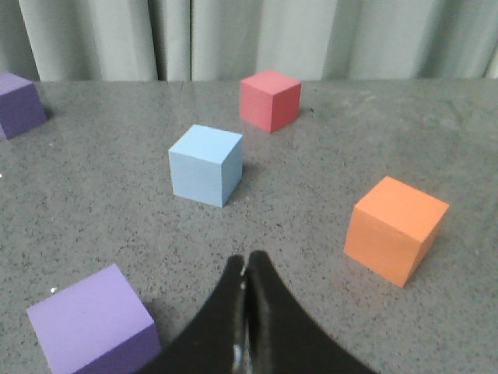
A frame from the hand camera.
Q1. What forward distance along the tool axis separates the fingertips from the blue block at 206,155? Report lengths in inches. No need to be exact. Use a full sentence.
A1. Along the tool axis, the blue block at 206,155 sits beyond the tool tip by 11 in.

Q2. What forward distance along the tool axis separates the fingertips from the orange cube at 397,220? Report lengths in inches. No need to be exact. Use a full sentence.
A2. Along the tool axis, the orange cube at 397,220 sits beyond the tool tip by 7 in.

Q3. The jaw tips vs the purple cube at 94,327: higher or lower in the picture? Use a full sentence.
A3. In the picture, the jaw tips appear higher than the purple cube at 94,327.

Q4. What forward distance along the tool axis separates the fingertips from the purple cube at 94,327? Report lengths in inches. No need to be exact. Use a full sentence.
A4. Along the tool axis, the purple cube at 94,327 sits beyond the tool tip by 4 in.

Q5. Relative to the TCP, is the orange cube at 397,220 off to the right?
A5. Yes

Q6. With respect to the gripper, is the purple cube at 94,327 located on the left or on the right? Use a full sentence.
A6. With respect to the fingers, the purple cube at 94,327 is located on the left.

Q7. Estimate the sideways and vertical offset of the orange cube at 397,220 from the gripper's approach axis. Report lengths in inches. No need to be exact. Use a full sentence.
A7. The alignment correction needed for the orange cube at 397,220 in the gripper's frame is 5 in to the right and 3 in down.

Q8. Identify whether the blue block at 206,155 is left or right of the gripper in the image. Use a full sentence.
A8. Measured against the claw, the blue block at 206,155 lies left.

